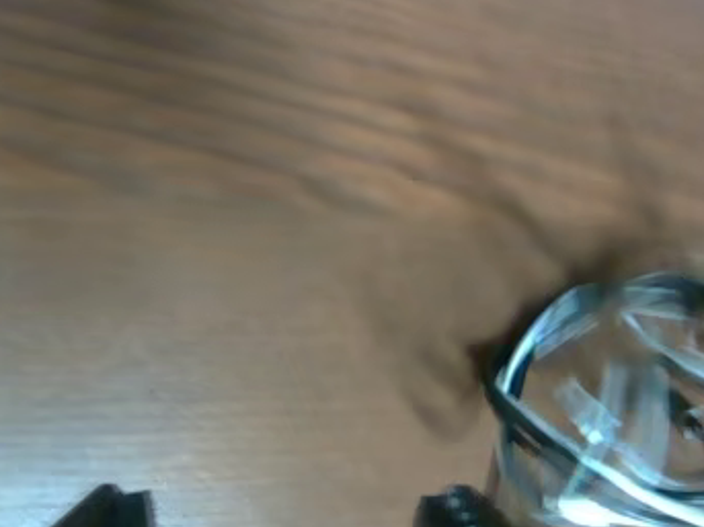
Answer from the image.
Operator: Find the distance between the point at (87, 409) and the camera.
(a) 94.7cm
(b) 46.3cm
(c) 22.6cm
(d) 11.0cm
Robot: c
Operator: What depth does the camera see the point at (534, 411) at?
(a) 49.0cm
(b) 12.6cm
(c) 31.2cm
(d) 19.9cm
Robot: c
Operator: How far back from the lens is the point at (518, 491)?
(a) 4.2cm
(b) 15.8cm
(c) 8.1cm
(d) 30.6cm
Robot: d
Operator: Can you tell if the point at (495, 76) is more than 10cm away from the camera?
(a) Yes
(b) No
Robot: a
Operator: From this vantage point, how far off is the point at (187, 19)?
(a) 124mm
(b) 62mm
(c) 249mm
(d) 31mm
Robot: c
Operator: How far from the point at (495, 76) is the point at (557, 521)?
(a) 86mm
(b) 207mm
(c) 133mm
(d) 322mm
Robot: b
